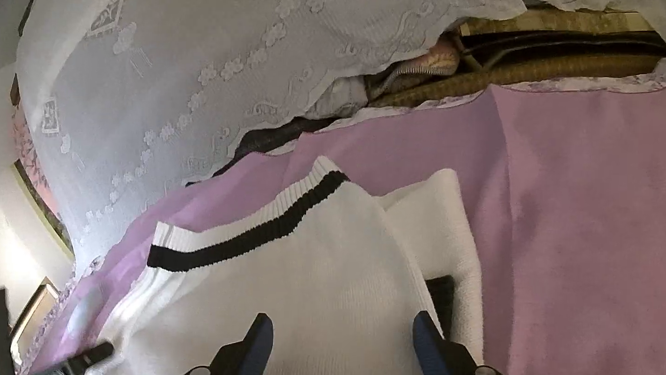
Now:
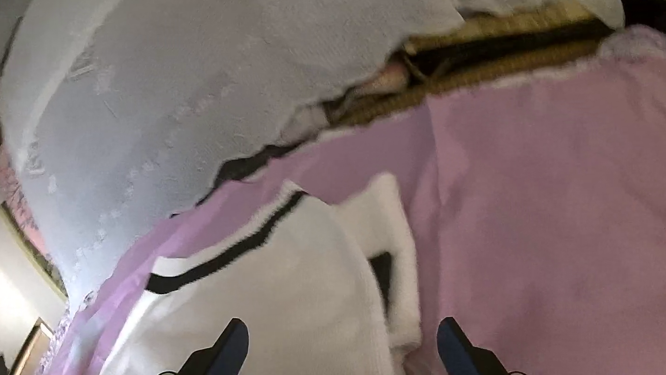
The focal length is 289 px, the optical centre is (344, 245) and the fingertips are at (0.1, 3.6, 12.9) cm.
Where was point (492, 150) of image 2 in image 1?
[567, 162]
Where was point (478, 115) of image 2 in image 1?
[547, 117]
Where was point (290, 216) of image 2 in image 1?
[324, 201]
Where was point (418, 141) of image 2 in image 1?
[480, 137]
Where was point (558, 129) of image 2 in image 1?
[633, 151]
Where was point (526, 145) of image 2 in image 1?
[602, 164]
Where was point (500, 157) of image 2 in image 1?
[573, 169]
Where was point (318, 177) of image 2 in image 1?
[357, 159]
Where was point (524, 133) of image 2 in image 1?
[599, 149]
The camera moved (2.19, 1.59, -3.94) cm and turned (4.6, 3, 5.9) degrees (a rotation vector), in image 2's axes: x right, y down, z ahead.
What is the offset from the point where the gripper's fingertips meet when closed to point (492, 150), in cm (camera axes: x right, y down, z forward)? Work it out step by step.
In image 1: (567, 162)
Lens distortion: too large to triangulate
Depth: about 20.9 cm
Right of the camera: about 12.4 cm
Down from the camera: about -8.0 cm
Offset = (right, down, depth) - fingertips = (12.4, -8.0, 20.9) - (0.1, 3.6, 12.9) = (12.3, -11.6, 8.0) cm
If I closed now, would that point be between the fingertips? no
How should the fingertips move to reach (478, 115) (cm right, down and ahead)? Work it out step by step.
In image 1: (547, 117)
Lens distortion: too large to triangulate
Depth: about 24.4 cm
Right of the camera: about 13.3 cm
Down from the camera: about -13.0 cm
Offset = (right, down, depth) - fingertips = (13.3, -13.0, 24.4) - (0.1, 3.6, 12.9) = (13.2, -16.6, 11.5) cm
If I closed now, would that point be between the fingertips? no
